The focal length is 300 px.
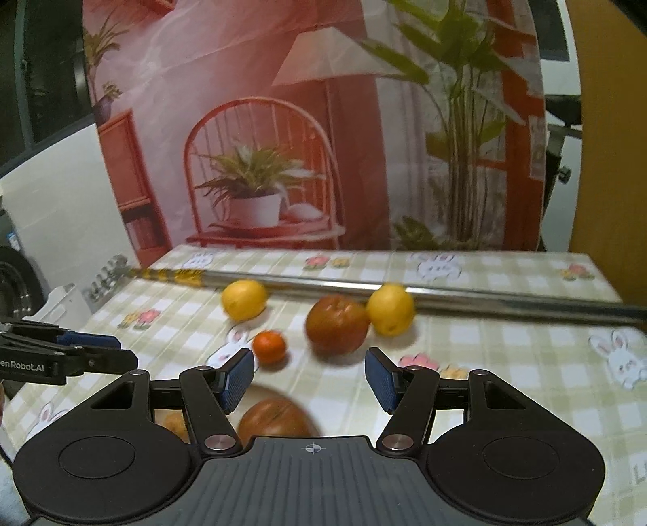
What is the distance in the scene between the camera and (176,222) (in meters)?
0.846

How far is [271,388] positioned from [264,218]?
55.2cm

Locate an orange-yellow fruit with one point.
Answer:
(175, 423)

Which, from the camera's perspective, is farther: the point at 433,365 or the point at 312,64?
the point at 312,64

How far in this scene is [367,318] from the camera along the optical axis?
323mm

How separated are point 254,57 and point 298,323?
59.9 cm

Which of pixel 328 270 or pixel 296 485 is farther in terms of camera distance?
pixel 328 270

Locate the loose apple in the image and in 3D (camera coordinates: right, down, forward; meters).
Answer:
[337, 329], at (0.029, 0.048, 0.307)

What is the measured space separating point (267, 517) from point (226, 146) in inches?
30.69

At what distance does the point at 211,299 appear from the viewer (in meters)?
0.473

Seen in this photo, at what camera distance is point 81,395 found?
0.311 m

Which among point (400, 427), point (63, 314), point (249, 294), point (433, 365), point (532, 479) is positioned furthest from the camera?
point (63, 314)

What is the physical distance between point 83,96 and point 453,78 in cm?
182.7

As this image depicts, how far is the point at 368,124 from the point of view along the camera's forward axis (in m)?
0.585

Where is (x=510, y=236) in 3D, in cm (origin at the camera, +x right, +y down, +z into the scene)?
(48.8, -11.3, 61.1)

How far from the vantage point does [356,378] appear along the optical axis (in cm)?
29.9

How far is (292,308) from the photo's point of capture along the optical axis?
0.418 m

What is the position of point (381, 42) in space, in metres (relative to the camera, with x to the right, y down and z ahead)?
(0.149, -0.502, 0.472)

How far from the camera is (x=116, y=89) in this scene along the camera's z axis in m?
0.631
